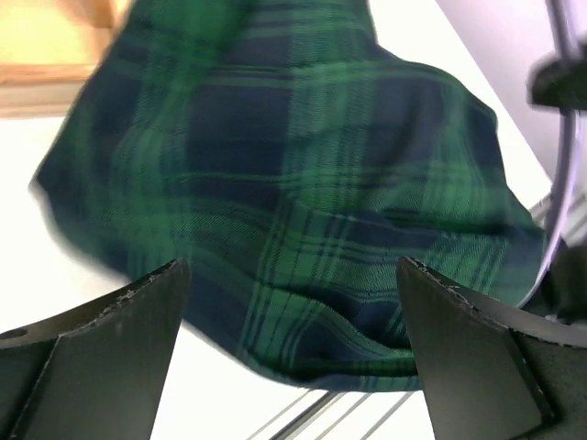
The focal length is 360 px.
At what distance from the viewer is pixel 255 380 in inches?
13.05

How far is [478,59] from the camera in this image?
668mm

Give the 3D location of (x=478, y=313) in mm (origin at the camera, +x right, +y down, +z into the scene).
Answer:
(45, 23, 88)

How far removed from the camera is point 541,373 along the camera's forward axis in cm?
6.3

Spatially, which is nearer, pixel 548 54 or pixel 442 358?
pixel 442 358

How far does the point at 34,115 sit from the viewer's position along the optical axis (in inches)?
12.46

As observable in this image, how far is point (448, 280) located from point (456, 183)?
80mm

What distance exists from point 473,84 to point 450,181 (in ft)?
1.750

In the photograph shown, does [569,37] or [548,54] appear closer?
[569,37]

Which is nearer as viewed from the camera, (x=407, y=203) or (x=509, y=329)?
(x=509, y=329)

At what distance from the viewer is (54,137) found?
322 mm

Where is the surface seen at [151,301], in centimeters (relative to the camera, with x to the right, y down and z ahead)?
(-4.4, 2.5, 11.1)

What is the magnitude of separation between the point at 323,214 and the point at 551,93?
123 millimetres

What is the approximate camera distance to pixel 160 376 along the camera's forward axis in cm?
11.8

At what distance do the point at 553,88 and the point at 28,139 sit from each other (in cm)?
38.4

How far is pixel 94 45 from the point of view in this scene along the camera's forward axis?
0.358 metres

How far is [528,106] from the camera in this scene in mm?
640

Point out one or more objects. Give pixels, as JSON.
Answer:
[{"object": "green tartan skirt", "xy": [303, 184]}]
